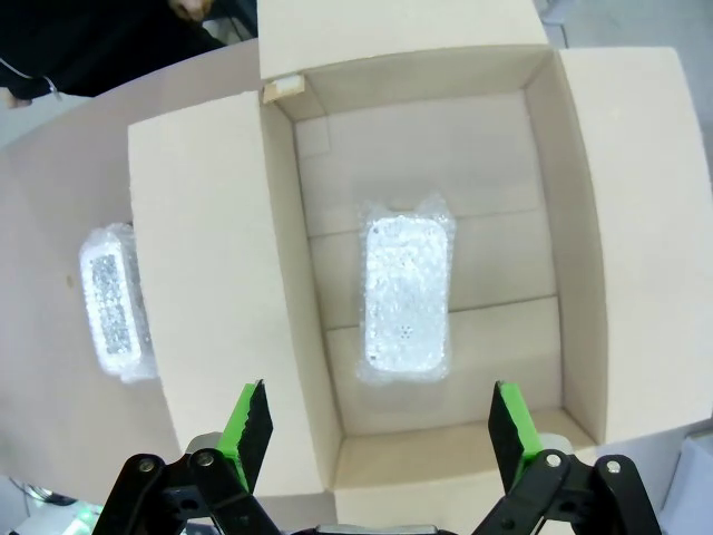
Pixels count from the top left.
Along the viewing direction, how far away is the open cardboard box @ 202,278 in cm? Format: JSON
Answer: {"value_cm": 30.5}
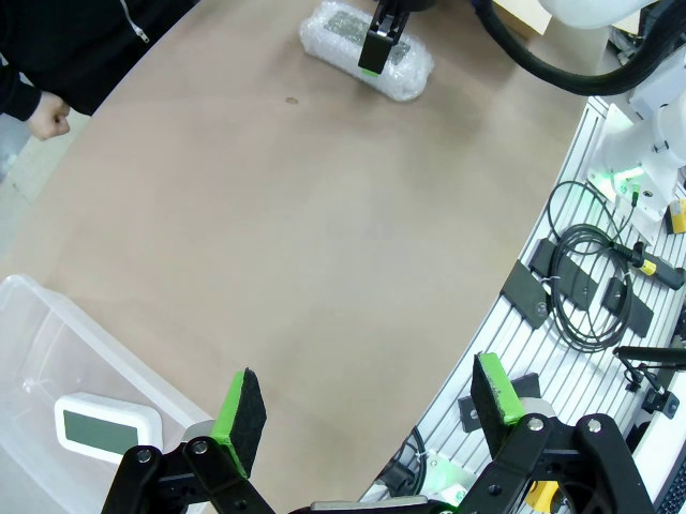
Along the viewing direction, how far away is the bare clock @ 105,427 in cm? Format: JSON
Answer: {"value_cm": 36.1}
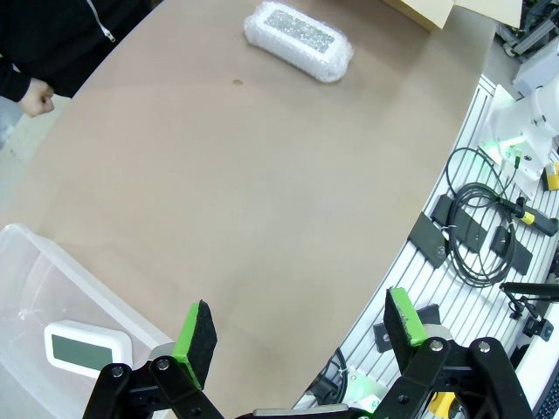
Along the viewing direction, how far away is the bare white clock @ 86,348 in cm? Format: JSON
Answer: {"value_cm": 36.0}
